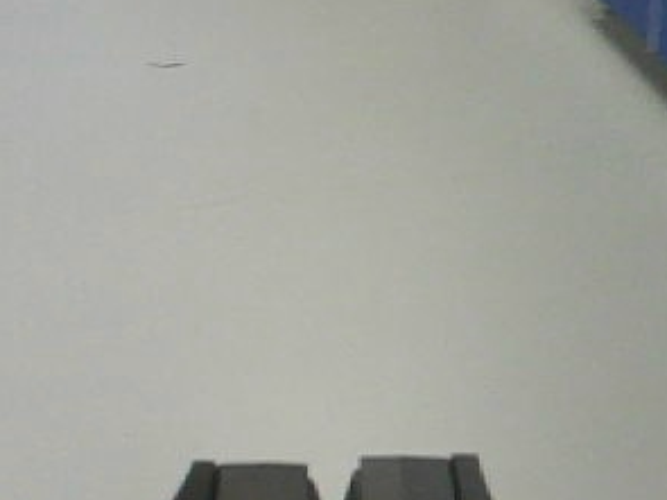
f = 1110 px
* **camera-to-pixel 177,238 distance:** 178 cm
* **pixel 403,193 → pixel 177,238 length:** 38 cm
* **camera range to pixel 380,442:** 137 cm
* **depth of pixel 120,426:** 143 cm
* **pixel 403,193 depth value:** 184 cm
* **pixel 297,143 / pixel 120,426 distance:** 74 cm
* **pixel 319,82 z-depth:** 220 cm
